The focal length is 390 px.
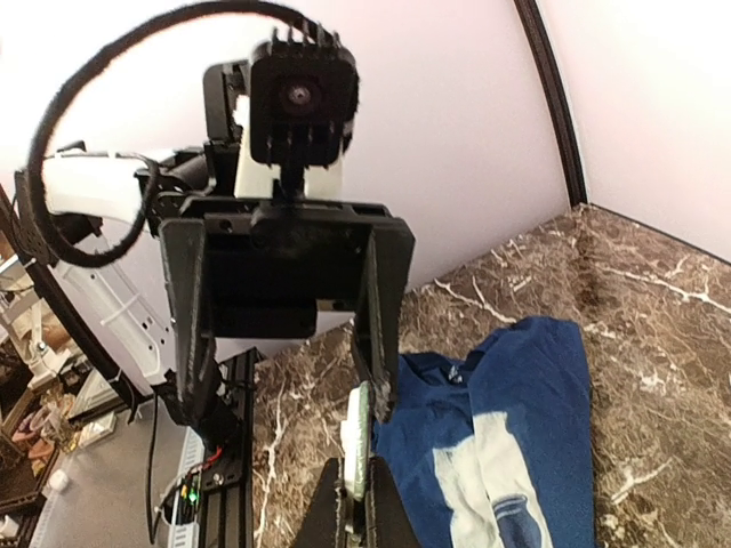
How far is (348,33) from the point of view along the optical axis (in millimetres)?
537

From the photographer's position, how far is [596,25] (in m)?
0.45

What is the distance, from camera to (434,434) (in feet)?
1.16

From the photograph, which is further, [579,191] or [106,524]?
[579,191]

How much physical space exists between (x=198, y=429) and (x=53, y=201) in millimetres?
347

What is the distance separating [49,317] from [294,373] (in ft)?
3.12

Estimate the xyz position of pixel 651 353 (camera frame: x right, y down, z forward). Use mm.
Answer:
(333, 88, 346)

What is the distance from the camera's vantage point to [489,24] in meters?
0.57

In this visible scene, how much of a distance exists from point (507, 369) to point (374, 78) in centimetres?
47.7

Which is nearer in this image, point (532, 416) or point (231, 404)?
point (532, 416)

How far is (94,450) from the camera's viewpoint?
0.61 metres

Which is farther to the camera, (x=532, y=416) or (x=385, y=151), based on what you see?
(x=385, y=151)

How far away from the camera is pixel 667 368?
1.049 feet

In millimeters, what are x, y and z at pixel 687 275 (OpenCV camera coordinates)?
(454, 1, 401)

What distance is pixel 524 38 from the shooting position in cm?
59.5

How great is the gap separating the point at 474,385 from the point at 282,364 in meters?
0.37

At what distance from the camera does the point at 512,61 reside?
0.61m

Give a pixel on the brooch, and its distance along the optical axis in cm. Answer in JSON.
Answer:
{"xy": [361, 440], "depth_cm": 8.2}
